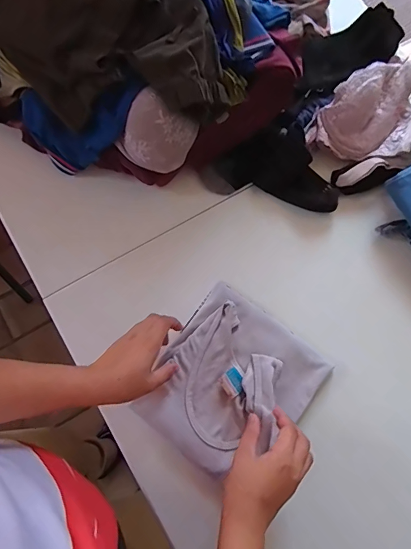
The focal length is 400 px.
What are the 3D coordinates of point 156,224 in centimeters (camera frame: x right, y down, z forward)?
(-7.6, -7.8, 62.1)

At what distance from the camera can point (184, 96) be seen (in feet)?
1.659

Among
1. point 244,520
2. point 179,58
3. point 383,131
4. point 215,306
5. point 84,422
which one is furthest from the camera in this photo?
point 84,422

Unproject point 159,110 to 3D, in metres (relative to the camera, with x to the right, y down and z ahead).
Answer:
(-0.059, -0.210, 0.512)

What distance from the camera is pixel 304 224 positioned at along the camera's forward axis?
2.077 ft

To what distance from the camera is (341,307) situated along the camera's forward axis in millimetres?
628

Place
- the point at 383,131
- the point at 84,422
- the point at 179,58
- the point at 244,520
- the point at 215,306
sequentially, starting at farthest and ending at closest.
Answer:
the point at 84,422 > the point at 383,131 > the point at 215,306 > the point at 179,58 > the point at 244,520

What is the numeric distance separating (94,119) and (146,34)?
129 mm

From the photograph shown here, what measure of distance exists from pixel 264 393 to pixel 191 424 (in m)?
0.106

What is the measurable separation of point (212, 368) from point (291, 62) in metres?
0.446

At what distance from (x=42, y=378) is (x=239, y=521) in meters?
0.245

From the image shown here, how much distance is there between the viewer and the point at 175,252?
0.623 meters

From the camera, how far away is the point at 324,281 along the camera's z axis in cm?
62.1

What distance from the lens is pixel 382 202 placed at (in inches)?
25.34

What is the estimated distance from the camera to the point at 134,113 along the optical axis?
1.723 ft

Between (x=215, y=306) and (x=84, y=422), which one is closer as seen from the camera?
(x=215, y=306)

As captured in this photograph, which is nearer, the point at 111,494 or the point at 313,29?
the point at 313,29

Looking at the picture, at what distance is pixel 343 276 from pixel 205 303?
8.76 inches

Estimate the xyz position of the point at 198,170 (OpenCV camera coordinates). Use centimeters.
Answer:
(-1.0, -16.5, 63.7)

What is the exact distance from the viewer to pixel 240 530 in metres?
0.398

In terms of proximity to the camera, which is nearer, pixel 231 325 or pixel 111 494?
pixel 231 325

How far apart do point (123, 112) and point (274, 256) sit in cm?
30.1

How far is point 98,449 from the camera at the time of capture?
1.060 m
